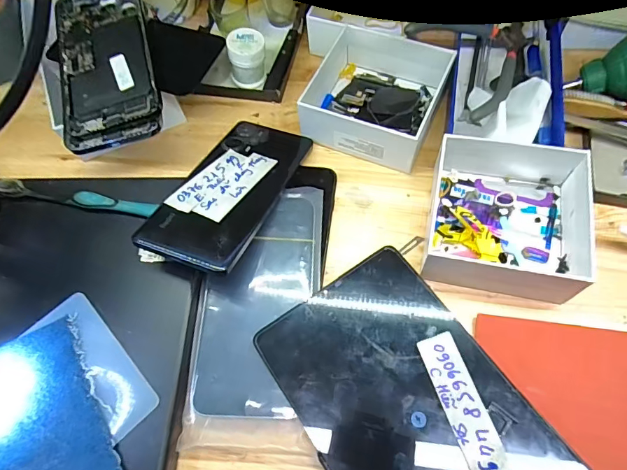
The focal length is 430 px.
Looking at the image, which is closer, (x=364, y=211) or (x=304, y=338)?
(x=304, y=338)

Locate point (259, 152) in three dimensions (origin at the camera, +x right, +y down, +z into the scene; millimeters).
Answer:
(-45, -69, 361)

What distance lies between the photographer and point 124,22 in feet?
1.23

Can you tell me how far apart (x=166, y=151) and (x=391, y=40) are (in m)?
0.22

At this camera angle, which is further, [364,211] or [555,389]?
[364,211]

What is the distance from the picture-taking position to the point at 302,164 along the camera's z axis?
14.25 inches

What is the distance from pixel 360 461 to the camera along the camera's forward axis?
260 mm

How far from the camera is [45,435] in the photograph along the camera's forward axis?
0.886ft

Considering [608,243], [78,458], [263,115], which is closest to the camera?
[78,458]

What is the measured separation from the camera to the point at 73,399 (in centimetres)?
27.8

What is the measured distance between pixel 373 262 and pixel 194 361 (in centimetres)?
14.3

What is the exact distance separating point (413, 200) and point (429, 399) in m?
0.15

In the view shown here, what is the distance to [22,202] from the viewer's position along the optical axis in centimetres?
35.1

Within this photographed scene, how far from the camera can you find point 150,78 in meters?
0.35

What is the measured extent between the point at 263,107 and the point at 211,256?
0.18 meters

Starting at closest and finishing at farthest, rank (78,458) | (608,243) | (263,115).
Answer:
(78,458) < (608,243) < (263,115)

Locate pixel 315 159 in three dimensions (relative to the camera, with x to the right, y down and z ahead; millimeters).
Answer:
(1, -65, 367)

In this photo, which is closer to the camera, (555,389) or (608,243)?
(555,389)

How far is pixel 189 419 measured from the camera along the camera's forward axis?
0.933 ft

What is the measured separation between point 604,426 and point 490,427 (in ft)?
0.24

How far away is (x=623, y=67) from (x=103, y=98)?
408 millimetres

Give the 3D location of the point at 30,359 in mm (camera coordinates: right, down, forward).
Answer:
(-191, 84, 291)

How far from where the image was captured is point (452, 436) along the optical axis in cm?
26.0
